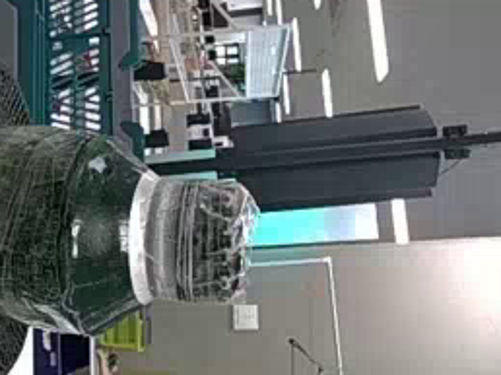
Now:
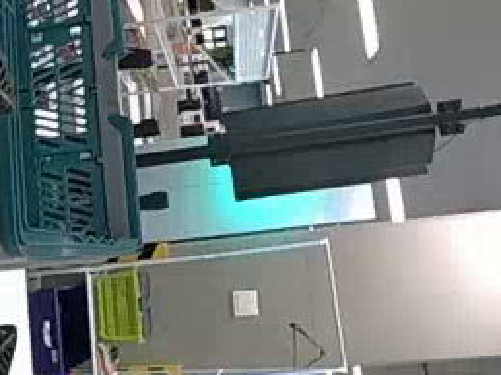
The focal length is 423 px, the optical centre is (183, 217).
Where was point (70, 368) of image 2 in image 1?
[67, 373]
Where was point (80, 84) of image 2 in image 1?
[94, 92]
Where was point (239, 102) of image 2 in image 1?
[248, 118]
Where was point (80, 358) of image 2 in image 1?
[78, 363]
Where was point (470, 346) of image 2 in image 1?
[470, 372]
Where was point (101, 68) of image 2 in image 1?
[117, 78]
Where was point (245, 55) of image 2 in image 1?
[256, 72]
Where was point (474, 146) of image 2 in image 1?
[480, 172]
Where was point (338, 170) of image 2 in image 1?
[343, 188]
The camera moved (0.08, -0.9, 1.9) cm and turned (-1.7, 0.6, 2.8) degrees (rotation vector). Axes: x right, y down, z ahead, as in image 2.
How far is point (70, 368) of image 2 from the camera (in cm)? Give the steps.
Match in image 1: (67, 373)
Lens distortion: small
Corrected for the turn = (67, 373) rotated by (1.7, -0.6, -2.8) degrees = (71, 365)
Parallax in y = 365 − 368 = -3 px, too small to triangulate
Estimated depth ≈ 182.8 cm
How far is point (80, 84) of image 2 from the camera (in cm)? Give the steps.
Match in image 1: (94, 92)
Lens distortion: small
Corrected for the turn = (94, 92) rotated by (1.7, -0.6, -2.8) degrees = (82, 83)
Parallax in x = 82 − 80 = 2 px, too small to triangulate
Estimated depth ≈ 54.9 cm
